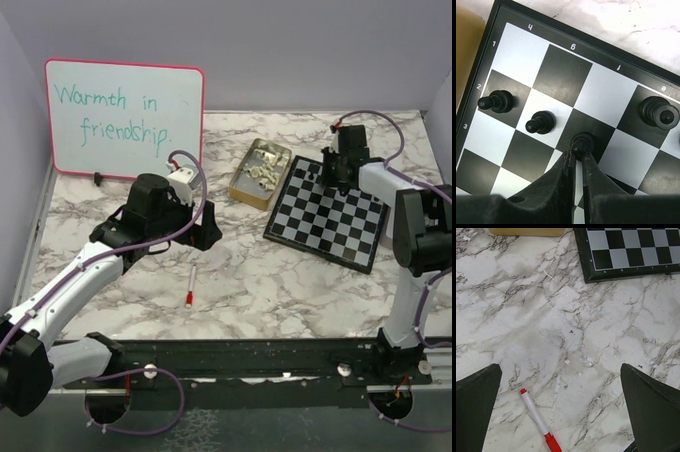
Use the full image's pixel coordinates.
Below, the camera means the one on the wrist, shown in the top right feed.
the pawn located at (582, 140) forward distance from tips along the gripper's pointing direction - 9 millimetres
